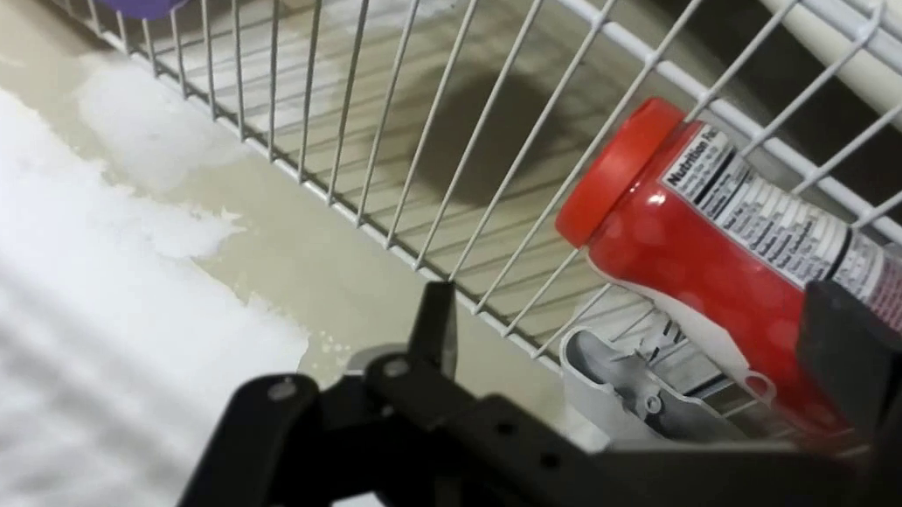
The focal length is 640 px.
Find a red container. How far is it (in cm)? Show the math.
Location: (697, 233)
Edges: (695, 344), (803, 200)
Span in the image = √((803 - 695)² + (344 - 200)²) = 180 px
Actual span ≈ 6.3 cm
Distance from the camera = focal length × actual span / span in the image = 640 × 6.3 / 180 = 22.4 cm
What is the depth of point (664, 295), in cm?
22.8
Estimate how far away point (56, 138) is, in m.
0.440
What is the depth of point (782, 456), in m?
0.096
